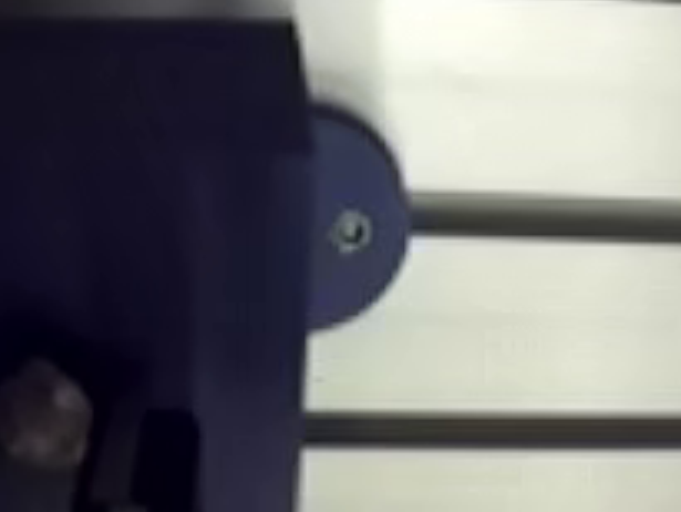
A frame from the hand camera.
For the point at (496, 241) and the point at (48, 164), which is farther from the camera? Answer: The point at (496, 241)
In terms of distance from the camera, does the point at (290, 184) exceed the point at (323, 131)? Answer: No
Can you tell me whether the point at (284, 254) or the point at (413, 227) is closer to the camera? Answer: The point at (284, 254)
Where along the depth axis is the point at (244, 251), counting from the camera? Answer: About 17.1 centimeters
